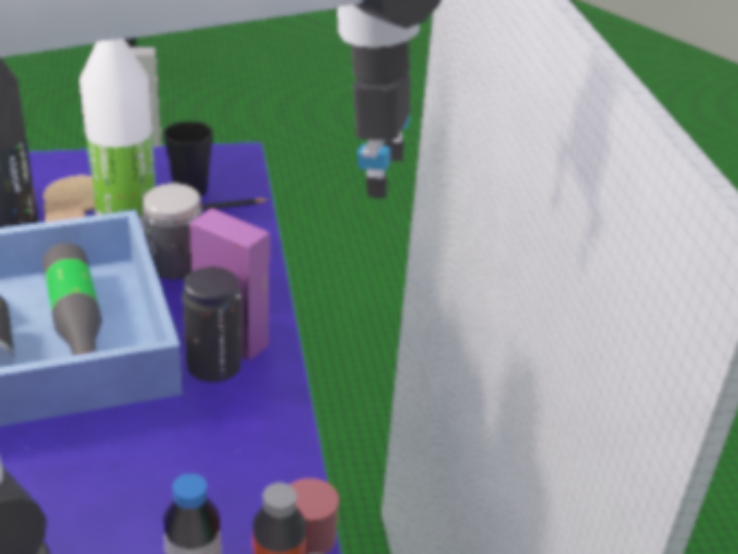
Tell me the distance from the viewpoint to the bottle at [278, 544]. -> 3.1 feet.
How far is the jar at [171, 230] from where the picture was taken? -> 4.4 feet.
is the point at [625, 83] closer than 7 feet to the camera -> Yes.
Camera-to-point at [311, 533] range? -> 3.3 feet.
